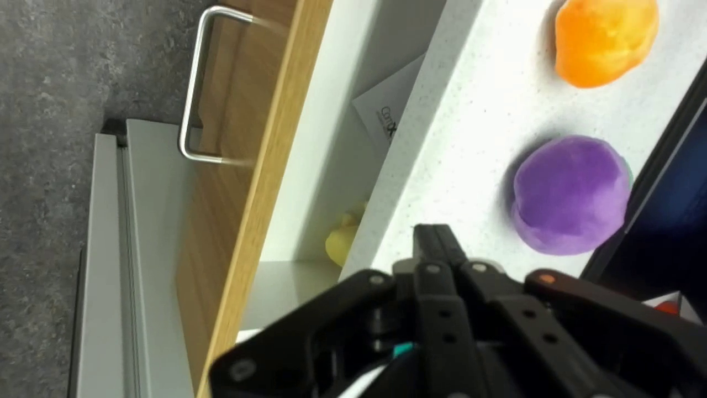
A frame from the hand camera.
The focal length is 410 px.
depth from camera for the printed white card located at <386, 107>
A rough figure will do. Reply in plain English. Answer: Relative to the camera, the printed white card located at <386, 107> sits at a depth of 0.39 m.
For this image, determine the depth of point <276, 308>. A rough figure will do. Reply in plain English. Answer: Relative to the camera, point <276, 308> sits at a depth of 0.37 m.
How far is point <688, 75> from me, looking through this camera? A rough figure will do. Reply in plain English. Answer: Along the camera's viewing axis, point <688, 75> is 0.31 m out.
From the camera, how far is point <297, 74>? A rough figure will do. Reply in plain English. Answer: The z-distance from the camera to point <297, 74> is 0.22 m.
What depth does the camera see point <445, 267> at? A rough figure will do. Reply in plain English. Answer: The image puts point <445, 267> at a depth of 0.13 m.
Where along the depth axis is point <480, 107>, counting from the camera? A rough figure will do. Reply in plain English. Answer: The camera sees point <480, 107> at a depth of 0.24 m.
